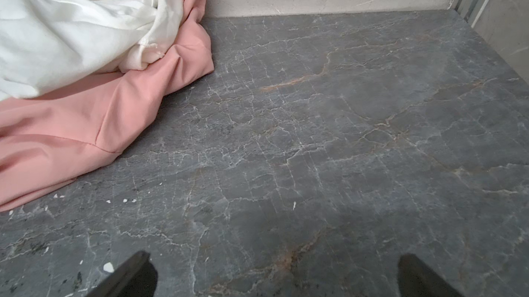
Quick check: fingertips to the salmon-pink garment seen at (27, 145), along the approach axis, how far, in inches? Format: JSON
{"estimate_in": 4.2}

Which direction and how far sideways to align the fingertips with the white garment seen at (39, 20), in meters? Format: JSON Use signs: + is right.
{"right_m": -0.187}

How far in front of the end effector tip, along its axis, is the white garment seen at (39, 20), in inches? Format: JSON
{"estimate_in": 6.1}

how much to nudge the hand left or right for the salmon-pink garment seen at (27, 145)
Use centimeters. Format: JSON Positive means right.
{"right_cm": -19.1}

